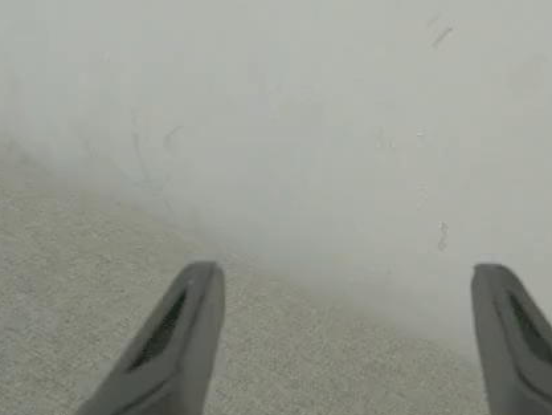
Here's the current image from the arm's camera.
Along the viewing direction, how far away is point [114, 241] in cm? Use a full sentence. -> The range from the camera to point [114, 241] is 37.0 cm.
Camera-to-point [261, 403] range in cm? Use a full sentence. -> The distance from the camera to point [261, 403] comes out to 26.3 cm.
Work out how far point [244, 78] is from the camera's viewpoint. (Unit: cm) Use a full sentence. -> Point [244, 78] appears at a camera distance of 44.5 cm.
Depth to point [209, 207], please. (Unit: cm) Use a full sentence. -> In camera coordinates, point [209, 207] has a depth of 51.8 cm.
